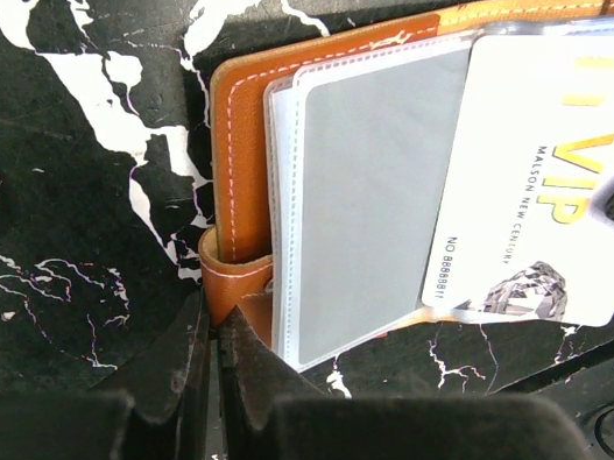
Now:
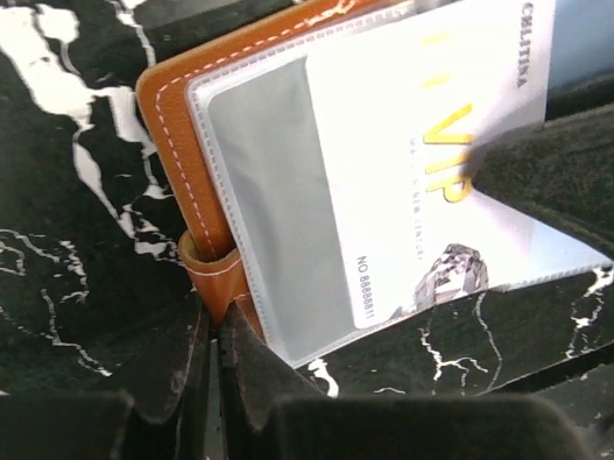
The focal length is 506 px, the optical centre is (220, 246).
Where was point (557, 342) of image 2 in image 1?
[547, 350]
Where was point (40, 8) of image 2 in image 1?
[108, 55]
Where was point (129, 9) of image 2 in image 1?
[191, 56]
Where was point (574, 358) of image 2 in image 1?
[561, 363]
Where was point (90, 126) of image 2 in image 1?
[145, 162]
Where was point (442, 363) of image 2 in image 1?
[446, 372]
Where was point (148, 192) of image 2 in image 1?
[194, 222]
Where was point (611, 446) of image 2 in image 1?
[589, 442]
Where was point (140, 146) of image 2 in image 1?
[191, 179]
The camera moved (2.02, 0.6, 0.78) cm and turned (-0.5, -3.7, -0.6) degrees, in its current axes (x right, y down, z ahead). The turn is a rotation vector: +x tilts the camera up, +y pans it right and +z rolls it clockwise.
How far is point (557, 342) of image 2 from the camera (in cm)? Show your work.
In image 1: (547, 350)
Lens distortion: small
Without the rotation = (547, 350) rotated by (0.5, 3.7, 0.6) degrees = (594, 354)
Disparity in x = 594 - 557 = 37 px
Pixels from centre = 594 - 220 = 374 px
Depth = (focal length * move right - pixels from centre * move ahead) / disparity = (506 * 2.02 - 374 * 0.78) / 37 = (1022.12 - 291.72) / 37 = 730.4 / 37 = 19.7 cm
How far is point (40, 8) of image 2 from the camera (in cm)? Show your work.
In image 1: (108, 55)
Lens distortion: small
Without the rotation = (108, 55) rotated by (0.5, 3.7, 0.6) degrees = (144, 51)
Disparity in x = 144 - 40 = 104 px
Pixels from centre = 144 - 220 = -76 px
Depth = (focal length * move right - pixels from centre * move ahead) / disparity = (506 * 2.02 - (-76) * 0.78) / 104 = (1022.12 - (-59.28)) / 104 = 1081.4 / 104 = 10.4 cm
